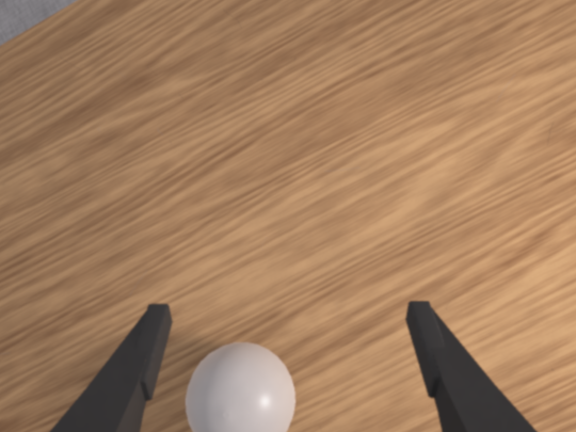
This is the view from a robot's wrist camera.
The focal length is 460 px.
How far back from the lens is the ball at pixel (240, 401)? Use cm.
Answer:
25.5
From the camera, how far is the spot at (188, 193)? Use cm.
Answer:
34.3
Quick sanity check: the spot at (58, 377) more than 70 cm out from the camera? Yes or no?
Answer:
no
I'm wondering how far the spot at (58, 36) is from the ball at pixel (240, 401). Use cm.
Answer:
32.3
